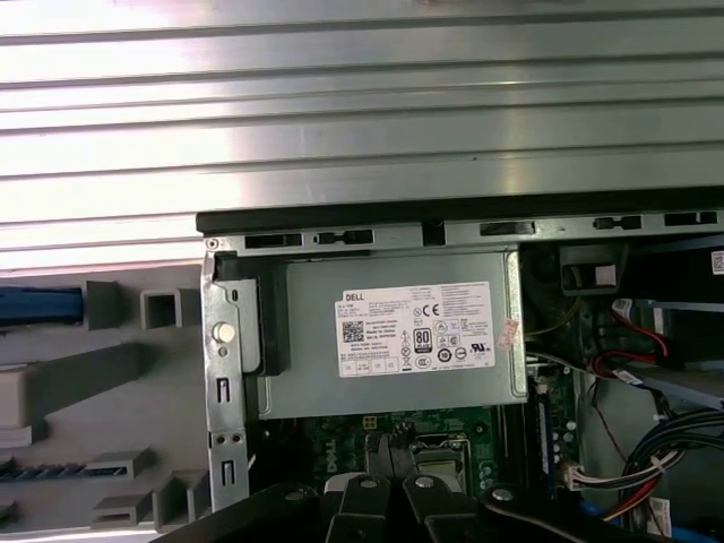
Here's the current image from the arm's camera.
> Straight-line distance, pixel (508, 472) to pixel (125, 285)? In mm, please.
348 millimetres.
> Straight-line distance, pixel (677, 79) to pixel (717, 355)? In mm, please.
258 millimetres.
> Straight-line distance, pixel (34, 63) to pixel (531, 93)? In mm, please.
427 millimetres.
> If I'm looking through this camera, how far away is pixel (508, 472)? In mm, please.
357 millimetres.
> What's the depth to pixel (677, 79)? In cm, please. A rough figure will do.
39 centimetres.
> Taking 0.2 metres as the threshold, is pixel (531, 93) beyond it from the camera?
Yes.
